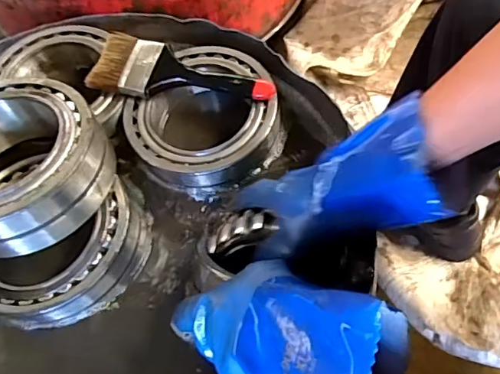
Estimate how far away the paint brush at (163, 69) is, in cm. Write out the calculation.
Edges: (98, 58), (274, 95)
Physical span across the line of sight ≈ 19.7 cm
Span in pixels = √((274 - 98)² + (95 - 58)²) = 180 px
Focal length ≈ 500 px
Distance = focal length · physical span / span in pixels = 500 · 19.7 / 180 = 54.7 cm
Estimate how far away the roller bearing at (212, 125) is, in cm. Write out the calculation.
Edges: (121, 116), (280, 116)
Physical span across the line of sight ≈ 17.7 cm
Span in pixels = 280 - 121 = 159 px
Distance = focal length · physical span / span in pixels = 500 · 17.7 / 159 = 55.7 cm
